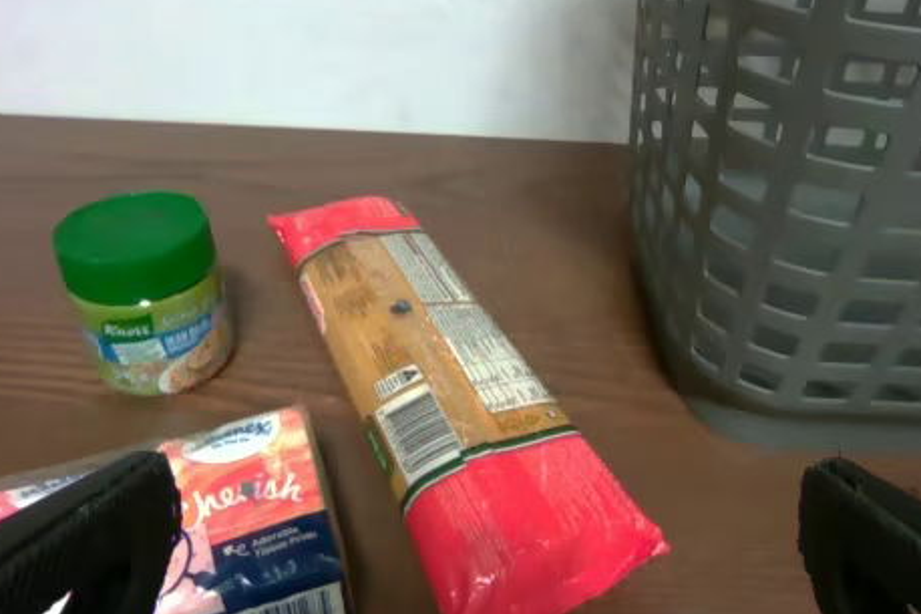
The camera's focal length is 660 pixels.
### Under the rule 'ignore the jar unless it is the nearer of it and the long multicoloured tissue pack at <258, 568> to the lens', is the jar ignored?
yes

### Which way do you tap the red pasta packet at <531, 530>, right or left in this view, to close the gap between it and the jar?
left

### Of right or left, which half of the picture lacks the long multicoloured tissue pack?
right

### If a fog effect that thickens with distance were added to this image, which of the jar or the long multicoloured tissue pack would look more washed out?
the jar

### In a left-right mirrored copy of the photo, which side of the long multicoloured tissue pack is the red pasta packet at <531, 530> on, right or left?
left

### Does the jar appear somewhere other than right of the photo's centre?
yes

